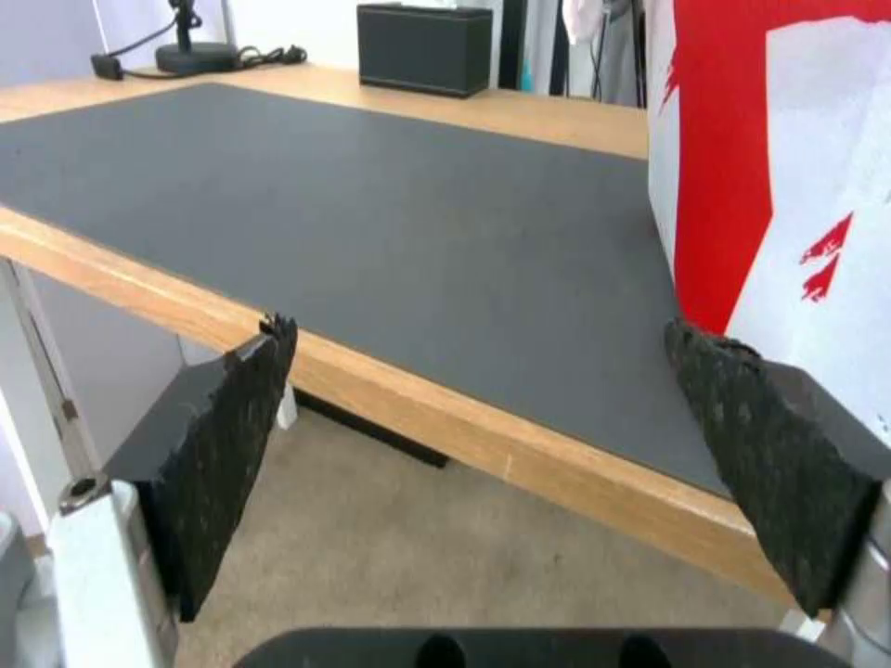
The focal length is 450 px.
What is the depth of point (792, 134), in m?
0.174
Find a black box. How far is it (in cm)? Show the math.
Location: (424, 48)
Opposite edges: (358, 47), (490, 54)
Size in the image = √((490 − 358)² + (54 − 47)²) = 132 px
Actual size ≈ 22.8 cm
Distance = focal length × actual size / size in the image = 450 × 22.8 / 132 = 77.7 cm
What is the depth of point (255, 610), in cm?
101.6
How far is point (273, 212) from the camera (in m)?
0.413
